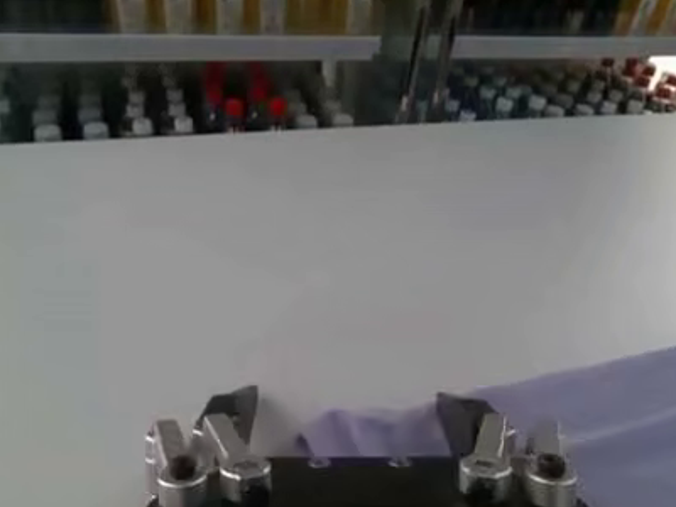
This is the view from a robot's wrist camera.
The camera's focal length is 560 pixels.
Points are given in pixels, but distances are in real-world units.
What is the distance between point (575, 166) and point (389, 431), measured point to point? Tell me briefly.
31.5 centimetres

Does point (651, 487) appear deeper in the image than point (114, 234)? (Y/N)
N

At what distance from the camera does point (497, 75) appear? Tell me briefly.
126.9 centimetres from the camera.

